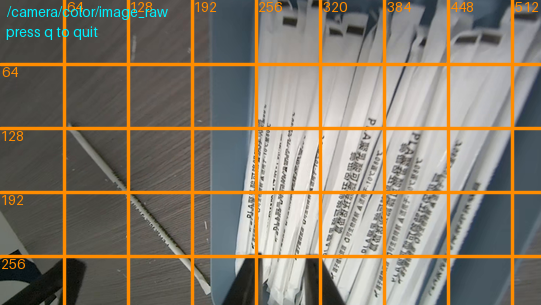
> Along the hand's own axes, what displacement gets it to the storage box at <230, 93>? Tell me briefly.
1.7 inches to the left, 1.2 inches up and 3.8 inches forward, relative to the hand.
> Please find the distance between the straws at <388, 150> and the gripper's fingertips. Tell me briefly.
Looks like 4.0 inches.
